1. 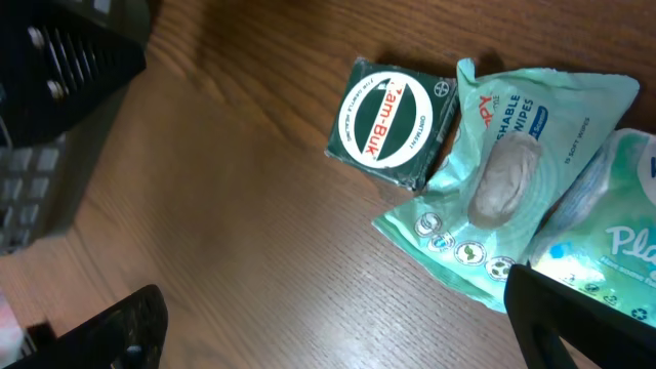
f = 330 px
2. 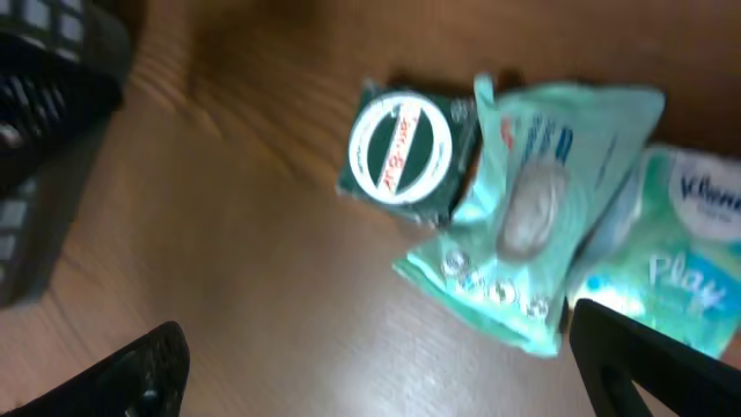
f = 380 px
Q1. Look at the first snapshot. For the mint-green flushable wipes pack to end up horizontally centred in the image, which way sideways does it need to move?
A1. left

